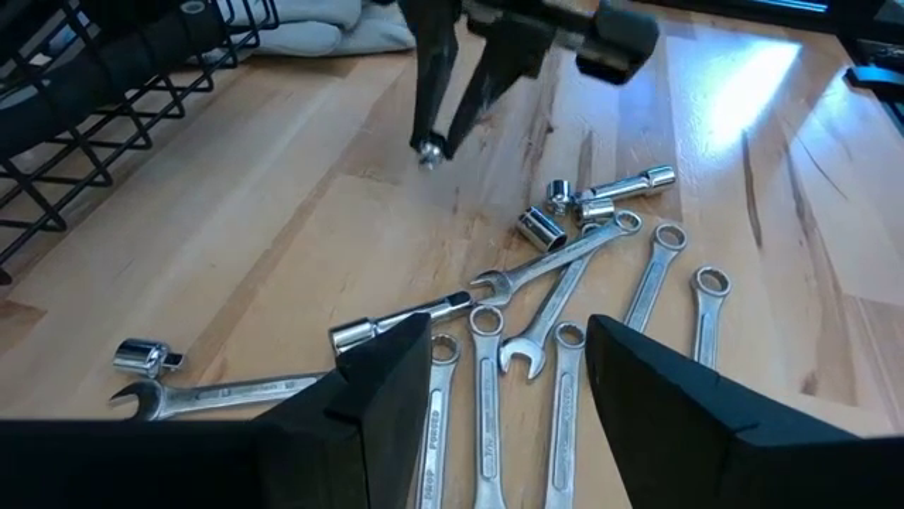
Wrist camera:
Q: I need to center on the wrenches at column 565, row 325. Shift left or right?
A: Right
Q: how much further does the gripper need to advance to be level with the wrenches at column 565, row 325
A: 11.0 centimeters
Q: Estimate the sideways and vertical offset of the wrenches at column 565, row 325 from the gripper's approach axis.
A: 4.5 centimeters to the right and 5.6 centimeters down
